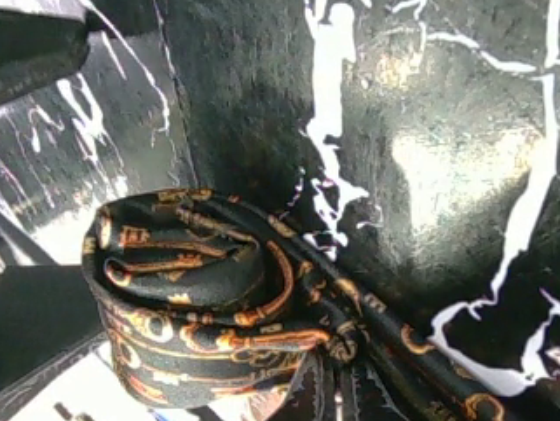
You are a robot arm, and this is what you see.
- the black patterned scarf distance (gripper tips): 3.3 centimetres
